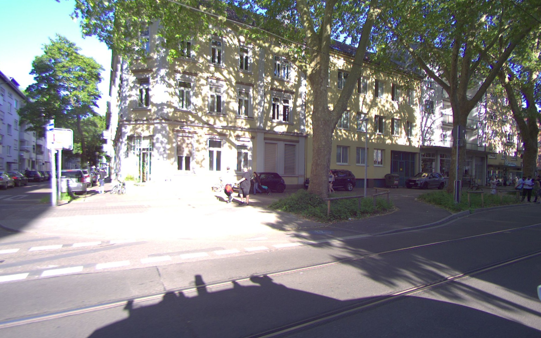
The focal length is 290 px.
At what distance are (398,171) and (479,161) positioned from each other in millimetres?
18431

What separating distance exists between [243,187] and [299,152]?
41.5 feet

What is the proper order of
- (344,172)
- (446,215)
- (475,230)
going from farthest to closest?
(344,172)
(446,215)
(475,230)

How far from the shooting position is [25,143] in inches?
1784

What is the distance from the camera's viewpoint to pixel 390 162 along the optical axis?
32.2 meters

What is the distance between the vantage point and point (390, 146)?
31.6m

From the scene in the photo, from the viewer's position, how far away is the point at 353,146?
93.8ft

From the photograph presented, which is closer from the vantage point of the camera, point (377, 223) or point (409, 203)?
point (377, 223)

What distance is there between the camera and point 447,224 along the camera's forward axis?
9.06 meters

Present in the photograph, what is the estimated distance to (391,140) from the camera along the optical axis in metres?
31.6

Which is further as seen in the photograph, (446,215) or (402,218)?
(446,215)

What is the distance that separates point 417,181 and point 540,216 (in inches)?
755

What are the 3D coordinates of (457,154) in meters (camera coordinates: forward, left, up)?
(18.59, -12.11, 0.90)

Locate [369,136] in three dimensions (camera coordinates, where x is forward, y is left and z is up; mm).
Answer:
(29861, -10245, 3228)

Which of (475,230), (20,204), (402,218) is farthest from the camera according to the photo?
(20,204)

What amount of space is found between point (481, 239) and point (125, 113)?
21.0 meters

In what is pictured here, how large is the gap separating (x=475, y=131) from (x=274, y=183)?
3564 centimetres

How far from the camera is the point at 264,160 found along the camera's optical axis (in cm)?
2395

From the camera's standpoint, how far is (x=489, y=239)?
6790 mm

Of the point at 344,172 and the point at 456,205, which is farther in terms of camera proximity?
the point at 344,172

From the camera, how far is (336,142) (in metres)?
27.8

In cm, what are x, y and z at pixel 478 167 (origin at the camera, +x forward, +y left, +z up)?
(4188, -3037, 25)

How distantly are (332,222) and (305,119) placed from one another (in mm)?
17457
